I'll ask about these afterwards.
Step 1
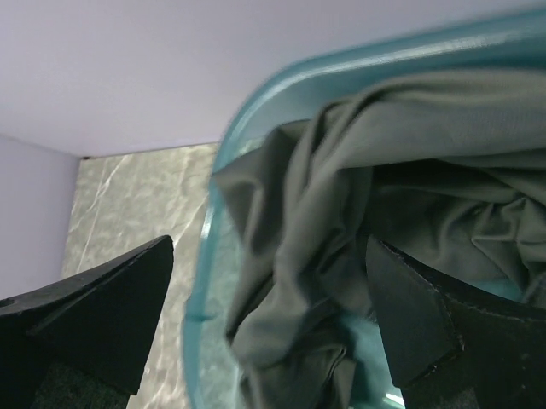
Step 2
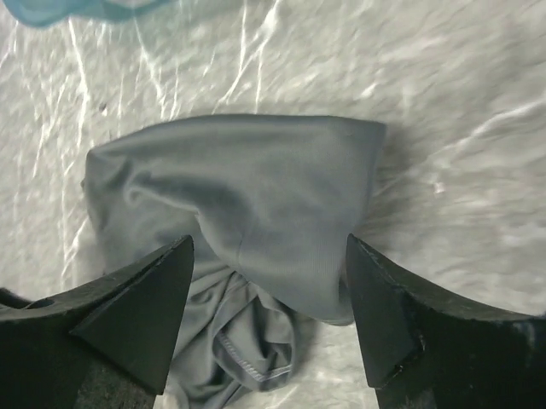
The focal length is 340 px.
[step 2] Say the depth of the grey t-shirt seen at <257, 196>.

About 269mm

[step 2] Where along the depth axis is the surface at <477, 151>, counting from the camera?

About 211mm

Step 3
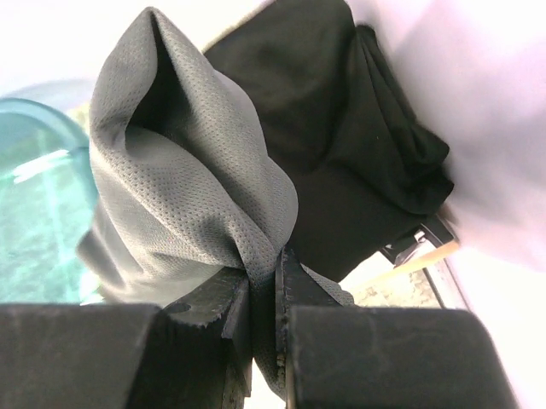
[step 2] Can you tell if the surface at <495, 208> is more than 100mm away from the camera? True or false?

True

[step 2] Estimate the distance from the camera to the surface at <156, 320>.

About 106mm

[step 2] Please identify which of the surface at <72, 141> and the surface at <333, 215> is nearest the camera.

The surface at <333, 215>

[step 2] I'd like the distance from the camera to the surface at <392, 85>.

About 232mm

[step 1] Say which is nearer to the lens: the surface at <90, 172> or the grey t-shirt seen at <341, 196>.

The grey t-shirt seen at <341, 196>

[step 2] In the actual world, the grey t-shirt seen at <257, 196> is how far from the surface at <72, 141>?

About 306mm

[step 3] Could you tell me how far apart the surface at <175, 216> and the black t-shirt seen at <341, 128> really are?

About 200mm

